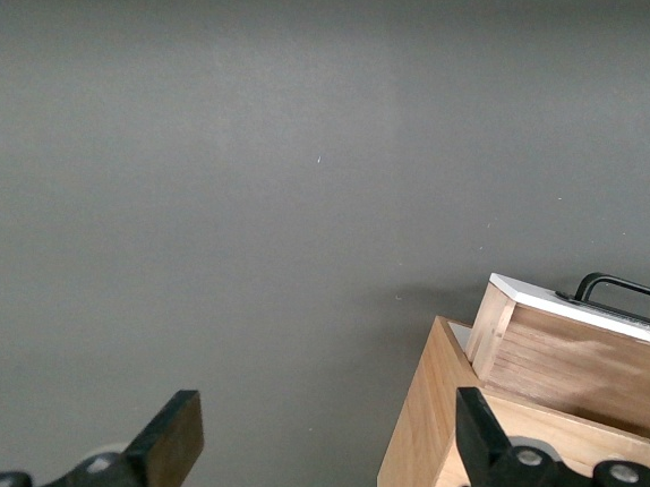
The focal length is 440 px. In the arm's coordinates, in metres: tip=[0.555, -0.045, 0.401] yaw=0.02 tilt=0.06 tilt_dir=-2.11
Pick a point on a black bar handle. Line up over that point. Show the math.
Black bar handle: pixel (592, 280)
Going straight down, the gripper lands at: (361, 254)
Error right in the image ≈ 0.222 m
Error up in the image ≈ -0.004 m
Image right, in the arm's axes = (cos(yaw), sin(yaw)) = (cos(0.02), sin(0.02)) = (1.000, 0.020)
Image up, in the arm's axes = (-sin(yaw), cos(yaw)) = (-0.020, 1.000)
Move = error right · image right + error up · image up = 0.222 · (1.000, 0.020) + (-0.004) · (-0.020, 1.000) = (0.222, 0.000) m
Target = tip + move = (0.555, -0.045) + (0.222, 0.000) = (0.777, -0.045) m
Length of the move = √(0.222² + 0.000²) = 0.222 m
Lined up before the move (within 0.02 m)? 0.222 ≥ 0.02, so no
